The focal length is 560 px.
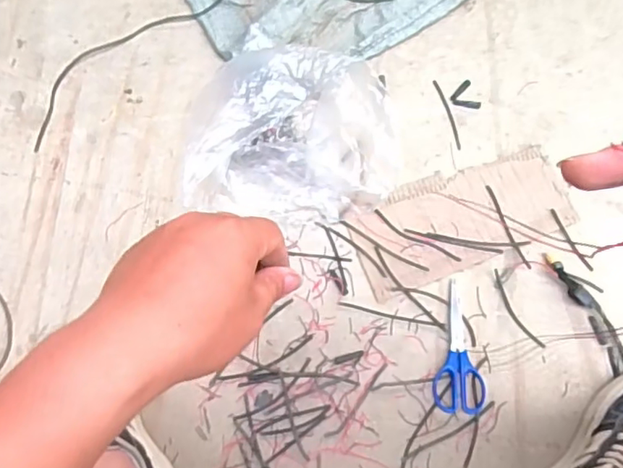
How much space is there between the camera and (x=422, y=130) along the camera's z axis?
811 millimetres

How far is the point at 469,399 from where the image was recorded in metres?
0.703

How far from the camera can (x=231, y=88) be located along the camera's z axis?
684 millimetres

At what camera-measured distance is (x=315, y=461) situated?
0.695 metres

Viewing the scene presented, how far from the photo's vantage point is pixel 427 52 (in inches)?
33.35

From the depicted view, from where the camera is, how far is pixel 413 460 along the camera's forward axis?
0.692 meters

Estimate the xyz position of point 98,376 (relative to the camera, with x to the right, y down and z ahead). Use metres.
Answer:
(-0.085, 0.056, 0.224)

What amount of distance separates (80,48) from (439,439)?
75.3 centimetres

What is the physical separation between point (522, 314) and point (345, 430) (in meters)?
0.273

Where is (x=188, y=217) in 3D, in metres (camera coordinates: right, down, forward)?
(-0.063, -0.008, 0.286)

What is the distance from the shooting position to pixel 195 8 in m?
0.870

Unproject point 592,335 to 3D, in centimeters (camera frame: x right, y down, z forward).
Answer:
(36.0, 12.9, 72.3)

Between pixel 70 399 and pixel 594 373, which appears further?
pixel 594 373

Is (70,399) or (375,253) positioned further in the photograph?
(375,253)

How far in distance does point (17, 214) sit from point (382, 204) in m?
0.506

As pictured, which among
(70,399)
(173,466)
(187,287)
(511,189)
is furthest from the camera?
(511,189)

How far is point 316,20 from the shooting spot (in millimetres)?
847

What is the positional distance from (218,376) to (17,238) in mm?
342

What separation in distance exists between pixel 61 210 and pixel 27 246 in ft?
0.218

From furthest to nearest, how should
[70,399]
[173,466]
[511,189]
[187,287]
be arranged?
[511,189] → [173,466] → [187,287] → [70,399]

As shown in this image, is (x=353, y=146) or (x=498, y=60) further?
(x=498, y=60)

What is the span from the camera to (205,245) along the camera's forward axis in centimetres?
26.9

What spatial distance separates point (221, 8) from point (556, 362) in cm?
69.7
